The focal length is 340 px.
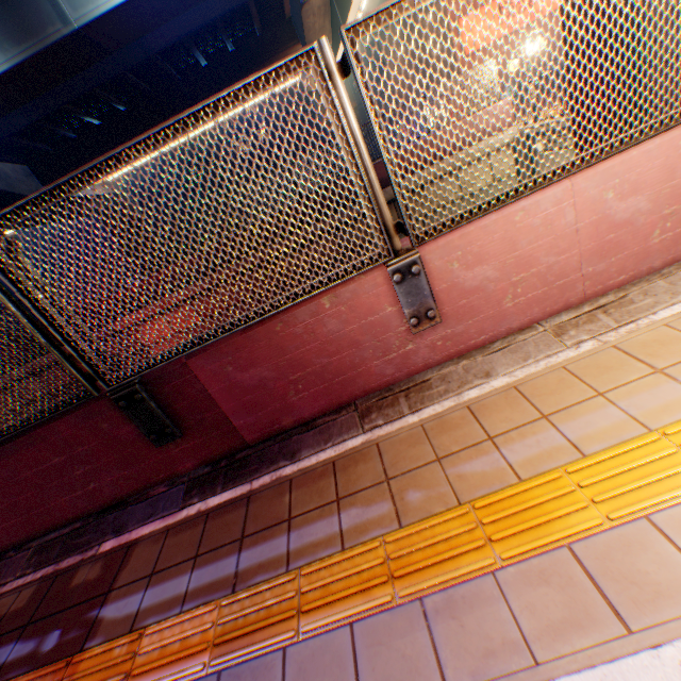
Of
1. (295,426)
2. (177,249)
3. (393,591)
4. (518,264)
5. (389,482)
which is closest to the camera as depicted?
(393,591)

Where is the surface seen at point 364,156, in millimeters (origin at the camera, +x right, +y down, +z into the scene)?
(147, -1127, 2090)

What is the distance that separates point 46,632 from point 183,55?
2407cm

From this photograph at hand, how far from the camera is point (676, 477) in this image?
152 centimetres

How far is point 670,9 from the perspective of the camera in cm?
323

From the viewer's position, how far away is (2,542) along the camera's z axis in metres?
3.18

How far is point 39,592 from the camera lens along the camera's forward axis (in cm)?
262

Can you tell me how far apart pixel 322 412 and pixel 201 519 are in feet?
3.95

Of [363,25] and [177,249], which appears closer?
[363,25]

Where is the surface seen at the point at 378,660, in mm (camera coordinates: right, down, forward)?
(158, 1338, 1425)

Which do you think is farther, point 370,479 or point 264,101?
point 264,101

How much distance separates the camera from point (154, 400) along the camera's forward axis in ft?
8.64

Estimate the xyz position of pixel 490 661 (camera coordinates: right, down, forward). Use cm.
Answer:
(56, 121, 128)

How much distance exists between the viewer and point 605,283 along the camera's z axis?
2.66 metres

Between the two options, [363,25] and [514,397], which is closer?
[363,25]

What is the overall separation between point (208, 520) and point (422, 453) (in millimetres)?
1651

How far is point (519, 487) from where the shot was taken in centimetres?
176

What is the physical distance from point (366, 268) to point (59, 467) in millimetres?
3056

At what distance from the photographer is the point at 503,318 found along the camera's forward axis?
2.70 m

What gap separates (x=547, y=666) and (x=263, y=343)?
222 centimetres

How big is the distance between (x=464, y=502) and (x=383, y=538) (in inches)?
18.8

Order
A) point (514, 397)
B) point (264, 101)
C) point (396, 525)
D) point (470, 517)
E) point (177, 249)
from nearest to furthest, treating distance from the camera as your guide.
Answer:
point (470, 517), point (396, 525), point (514, 397), point (177, 249), point (264, 101)

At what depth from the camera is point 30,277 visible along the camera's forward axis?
7.19 feet
